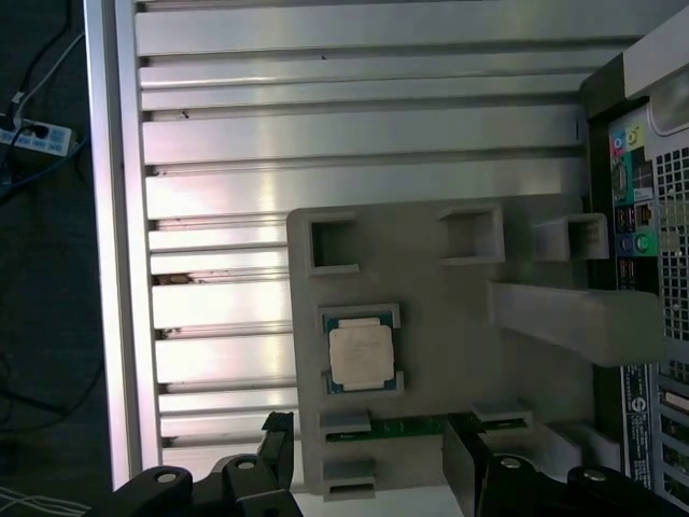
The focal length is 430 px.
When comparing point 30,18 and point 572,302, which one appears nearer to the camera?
point 572,302

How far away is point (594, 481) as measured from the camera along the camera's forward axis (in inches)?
3.79

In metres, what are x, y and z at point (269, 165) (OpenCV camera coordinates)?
(-0.054, -0.072, 0.310)

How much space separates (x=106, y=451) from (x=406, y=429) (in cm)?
113.4

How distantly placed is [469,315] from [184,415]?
0.723ft

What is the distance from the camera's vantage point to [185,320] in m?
0.309

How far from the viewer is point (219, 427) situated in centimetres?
31.0

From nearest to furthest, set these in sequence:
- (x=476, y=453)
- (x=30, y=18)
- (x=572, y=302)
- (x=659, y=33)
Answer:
(x=476, y=453) → (x=572, y=302) → (x=659, y=33) → (x=30, y=18)

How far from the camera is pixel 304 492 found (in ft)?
1.021

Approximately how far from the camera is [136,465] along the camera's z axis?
0.305 metres

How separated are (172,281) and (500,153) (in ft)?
0.850

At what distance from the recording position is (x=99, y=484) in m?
1.125

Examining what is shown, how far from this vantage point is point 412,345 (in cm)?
30.6

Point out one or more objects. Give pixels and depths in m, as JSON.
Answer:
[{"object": "cpu", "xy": [361, 357], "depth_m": 0.290}]

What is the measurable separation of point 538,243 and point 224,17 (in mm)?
278

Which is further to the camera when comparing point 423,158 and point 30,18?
point 30,18

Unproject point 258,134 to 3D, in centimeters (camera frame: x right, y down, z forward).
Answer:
(-6.2, -9.4, 30.8)

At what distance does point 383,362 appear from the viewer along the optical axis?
29.1 centimetres
